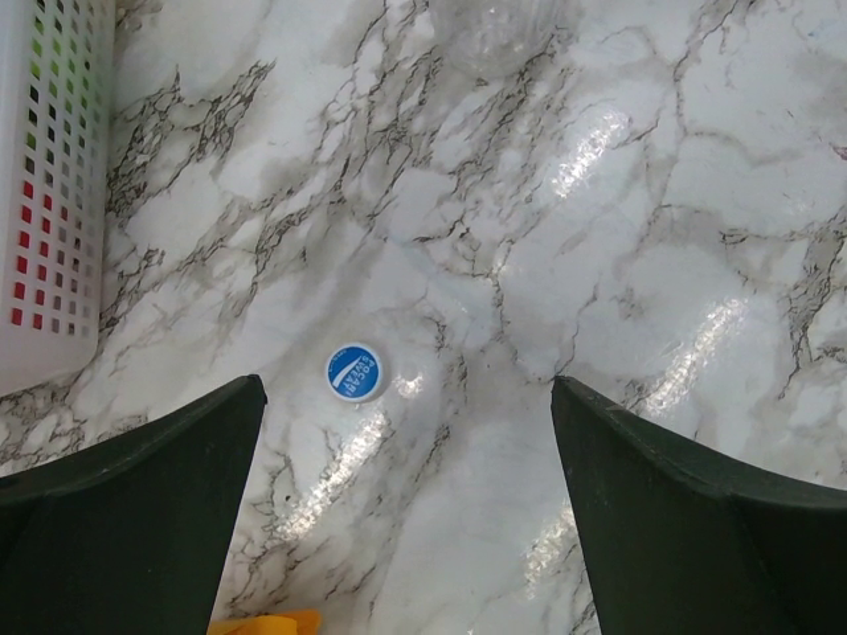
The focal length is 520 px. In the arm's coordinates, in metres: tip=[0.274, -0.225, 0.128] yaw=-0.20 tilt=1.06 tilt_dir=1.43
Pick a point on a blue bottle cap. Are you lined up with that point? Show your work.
Blue bottle cap: pixel (354, 367)
Going straight down, the gripper lands at: (437, 401)
Error right in the picture: about -0.039 m
Error up in the picture: about 0.017 m
Picture right, in the arm's axes = (cos(yaw), sin(yaw)) = (cos(-0.20), sin(-0.20)) = (0.980, -0.199)
Picture up, in the arm's axes = (-sin(yaw), cos(yaw)) = (0.199, 0.980)
Move = error right * picture right + error up * picture up = -0.039 * (0.980, -0.199) + 0.017 * (0.199, 0.980) = (-0.035, 0.024) m
New position = tip + move = (0.274, -0.225) + (-0.035, 0.024) = (0.239, -0.201) m
Length of the move = sqrt((-0.035)^2 + 0.024^2) = 0.042 m
Lined up (within 0.02 m)? 0.042 >= 0.02, so no
